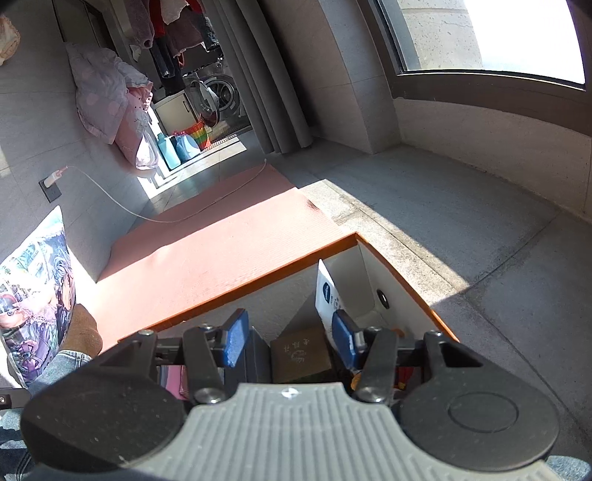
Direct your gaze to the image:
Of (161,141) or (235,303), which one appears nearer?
(235,303)

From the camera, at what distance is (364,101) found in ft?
2.257

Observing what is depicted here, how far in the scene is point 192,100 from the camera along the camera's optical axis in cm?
250.5

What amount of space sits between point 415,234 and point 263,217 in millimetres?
363

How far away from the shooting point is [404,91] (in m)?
0.619

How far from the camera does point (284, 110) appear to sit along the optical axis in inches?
39.19

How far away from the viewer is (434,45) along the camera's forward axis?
0.638 metres

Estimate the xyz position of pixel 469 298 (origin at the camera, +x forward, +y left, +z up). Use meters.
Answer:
(0.284, -0.218, -0.060)

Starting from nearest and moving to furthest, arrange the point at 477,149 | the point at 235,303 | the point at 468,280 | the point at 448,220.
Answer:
the point at 235,303 < the point at 468,280 < the point at 448,220 < the point at 477,149

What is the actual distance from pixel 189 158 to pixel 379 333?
8.561 feet

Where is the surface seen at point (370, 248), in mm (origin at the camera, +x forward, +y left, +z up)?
(241, -70, 1)

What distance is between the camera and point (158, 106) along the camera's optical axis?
8.570 feet

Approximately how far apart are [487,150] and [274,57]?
32.96 inches

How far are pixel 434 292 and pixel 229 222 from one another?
544 millimetres

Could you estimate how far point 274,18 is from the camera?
0.802 metres

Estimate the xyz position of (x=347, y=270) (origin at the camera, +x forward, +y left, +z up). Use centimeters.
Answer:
(28.0, -5.8, -2.2)

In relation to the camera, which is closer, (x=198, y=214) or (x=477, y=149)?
(x=477, y=149)

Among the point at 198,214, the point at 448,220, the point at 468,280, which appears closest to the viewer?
the point at 468,280

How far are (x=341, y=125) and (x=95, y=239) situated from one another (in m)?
1.003

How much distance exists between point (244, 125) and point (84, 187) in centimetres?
218.8

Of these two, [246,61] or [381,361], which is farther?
[246,61]

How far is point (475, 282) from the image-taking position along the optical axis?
0.297m

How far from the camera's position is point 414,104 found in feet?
1.997
